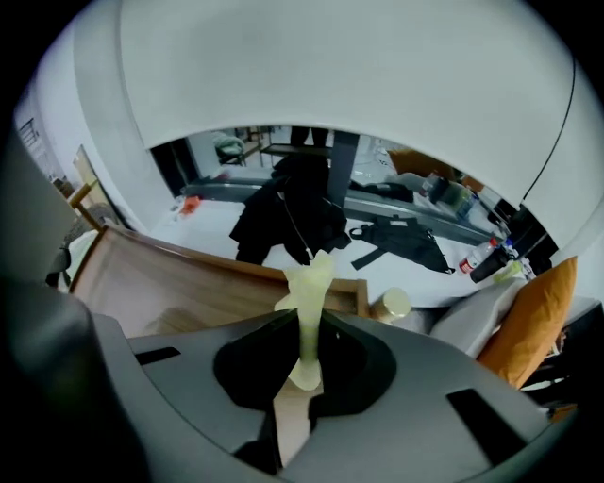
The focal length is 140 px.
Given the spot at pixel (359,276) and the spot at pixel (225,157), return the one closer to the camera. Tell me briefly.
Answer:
The spot at pixel (359,276), it seems.
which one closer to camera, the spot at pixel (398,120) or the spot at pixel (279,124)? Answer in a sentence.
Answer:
It looks like the spot at pixel (398,120) is nearer.
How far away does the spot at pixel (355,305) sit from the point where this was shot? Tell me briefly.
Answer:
Roughly 12.4 centimetres from the viewpoint.
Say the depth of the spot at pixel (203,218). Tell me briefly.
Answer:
60.2 centimetres, roughly.
